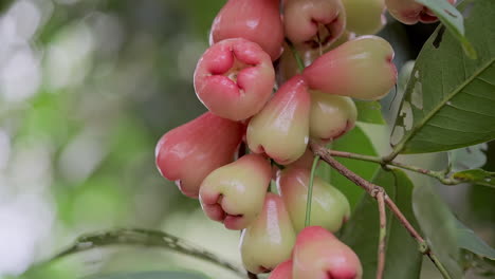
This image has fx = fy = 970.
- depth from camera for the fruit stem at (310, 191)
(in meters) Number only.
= 0.464
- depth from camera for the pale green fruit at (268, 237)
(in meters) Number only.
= 0.462
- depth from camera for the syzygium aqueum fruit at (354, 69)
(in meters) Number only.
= 0.469
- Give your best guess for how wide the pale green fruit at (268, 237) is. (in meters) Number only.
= 0.025
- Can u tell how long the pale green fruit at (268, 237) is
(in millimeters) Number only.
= 38
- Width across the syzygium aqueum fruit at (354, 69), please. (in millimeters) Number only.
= 29
